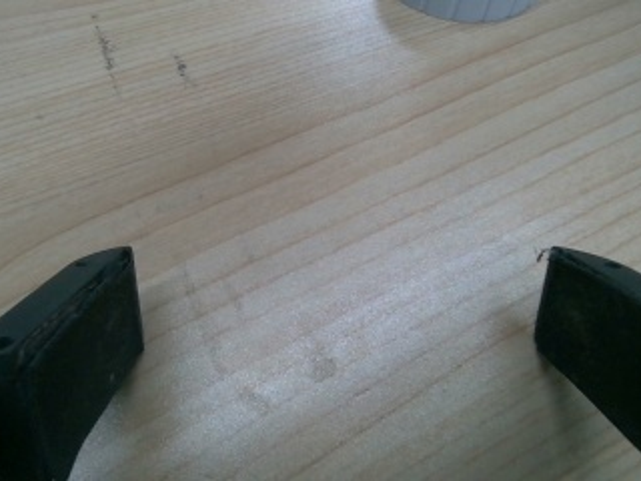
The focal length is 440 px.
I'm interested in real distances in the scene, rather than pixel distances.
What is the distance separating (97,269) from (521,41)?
14.7cm

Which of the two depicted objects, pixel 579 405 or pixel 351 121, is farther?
pixel 351 121

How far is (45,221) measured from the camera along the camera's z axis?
0.108 meters

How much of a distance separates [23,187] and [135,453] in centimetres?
7.7

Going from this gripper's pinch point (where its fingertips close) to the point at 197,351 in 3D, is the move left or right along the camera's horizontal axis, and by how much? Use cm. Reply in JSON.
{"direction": "left", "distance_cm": 2.9}

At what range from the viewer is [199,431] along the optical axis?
8.8 centimetres

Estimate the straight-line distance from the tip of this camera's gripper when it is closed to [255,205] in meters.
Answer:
0.025

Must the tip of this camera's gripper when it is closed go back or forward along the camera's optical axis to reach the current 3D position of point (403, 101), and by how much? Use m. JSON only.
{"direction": "forward", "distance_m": 0.019}

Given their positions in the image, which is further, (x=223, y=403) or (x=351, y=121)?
(x=351, y=121)

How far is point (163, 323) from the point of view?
0.098 m

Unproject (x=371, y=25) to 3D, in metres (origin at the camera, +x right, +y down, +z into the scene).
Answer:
(0.017, -0.073, 0.149)

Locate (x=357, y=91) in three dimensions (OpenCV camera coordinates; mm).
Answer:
(11, -46, 134)

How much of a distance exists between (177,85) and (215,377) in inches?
3.54

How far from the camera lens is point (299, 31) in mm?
146

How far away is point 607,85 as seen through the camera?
140 mm

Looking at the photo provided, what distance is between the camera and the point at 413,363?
0.097m

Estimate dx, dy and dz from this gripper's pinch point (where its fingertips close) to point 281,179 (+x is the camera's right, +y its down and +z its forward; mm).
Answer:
(-12, -24, 4)

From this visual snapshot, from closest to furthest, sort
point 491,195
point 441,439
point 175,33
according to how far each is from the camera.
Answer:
1. point 441,439
2. point 491,195
3. point 175,33

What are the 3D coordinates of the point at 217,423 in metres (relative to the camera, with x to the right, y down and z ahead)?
(-0.022, 0.038, 0.089)

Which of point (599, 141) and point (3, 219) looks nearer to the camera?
point (3, 219)

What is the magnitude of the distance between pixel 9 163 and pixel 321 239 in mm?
91

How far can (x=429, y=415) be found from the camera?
0.092 meters

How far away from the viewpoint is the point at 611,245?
11.3cm

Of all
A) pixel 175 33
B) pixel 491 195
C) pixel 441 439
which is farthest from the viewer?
pixel 175 33

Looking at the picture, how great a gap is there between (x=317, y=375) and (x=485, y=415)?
0.036 metres

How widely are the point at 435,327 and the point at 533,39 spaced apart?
10.8 cm

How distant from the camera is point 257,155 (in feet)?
0.398
